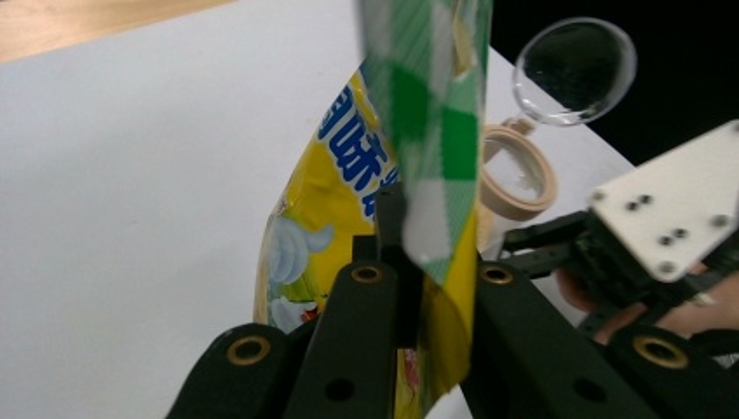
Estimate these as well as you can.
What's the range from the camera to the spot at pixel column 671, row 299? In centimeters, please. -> About 20.3 cm.
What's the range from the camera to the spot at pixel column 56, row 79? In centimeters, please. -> About 28.7 cm.
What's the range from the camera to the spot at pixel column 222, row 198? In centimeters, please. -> About 28.8 cm.
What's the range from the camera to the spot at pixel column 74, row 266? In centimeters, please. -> About 23.0 cm.
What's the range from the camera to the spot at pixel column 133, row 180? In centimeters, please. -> About 27.0 cm.
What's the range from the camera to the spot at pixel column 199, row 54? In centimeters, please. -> About 35.0 cm.
